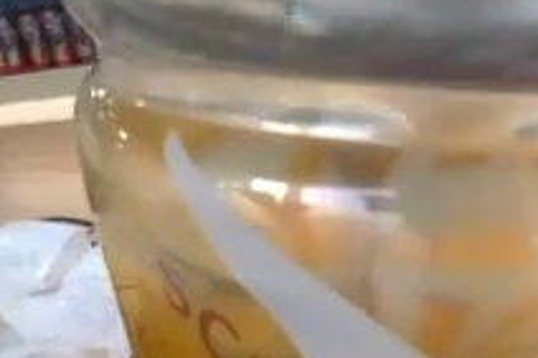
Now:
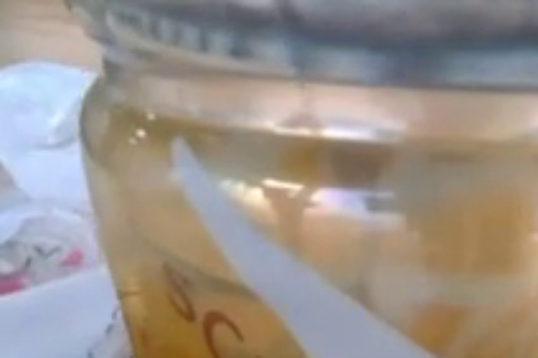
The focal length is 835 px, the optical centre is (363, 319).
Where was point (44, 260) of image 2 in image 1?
out of view
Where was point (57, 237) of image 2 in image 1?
out of view
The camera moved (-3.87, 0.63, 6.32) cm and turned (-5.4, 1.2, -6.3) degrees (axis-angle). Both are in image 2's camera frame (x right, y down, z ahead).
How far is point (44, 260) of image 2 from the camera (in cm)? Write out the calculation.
In image 1: out of view, so can't triangulate
Depth ≈ 52.7 cm
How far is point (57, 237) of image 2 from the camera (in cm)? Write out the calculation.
In image 1: out of view, so can't triangulate
Depth ≈ 53.6 cm
